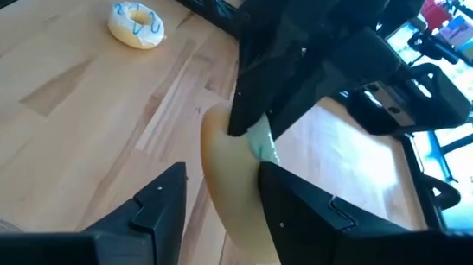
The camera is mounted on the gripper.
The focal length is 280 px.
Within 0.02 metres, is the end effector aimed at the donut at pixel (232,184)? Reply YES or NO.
YES
